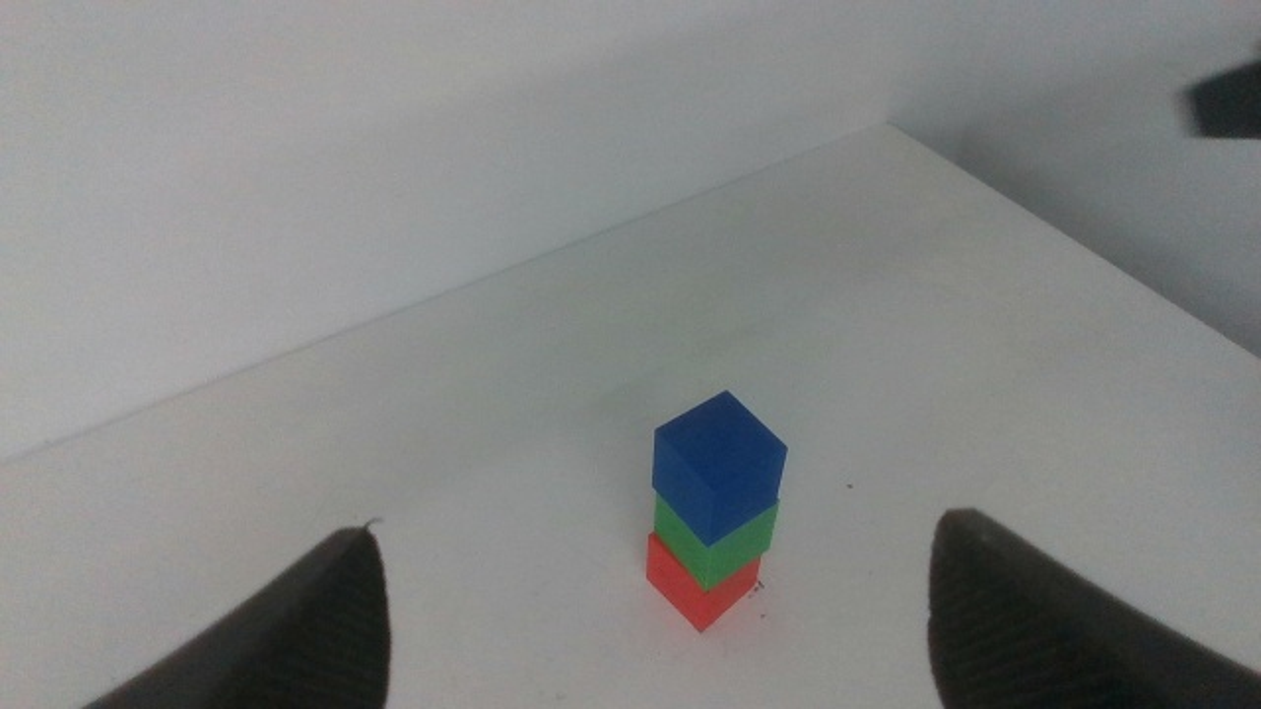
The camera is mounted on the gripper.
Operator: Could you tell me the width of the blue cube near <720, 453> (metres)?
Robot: 0.066 m
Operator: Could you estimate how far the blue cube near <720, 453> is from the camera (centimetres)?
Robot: 45.3 cm
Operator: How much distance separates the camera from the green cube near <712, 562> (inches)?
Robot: 19.3 in
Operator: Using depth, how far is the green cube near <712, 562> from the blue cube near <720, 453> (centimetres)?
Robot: 7.3 cm
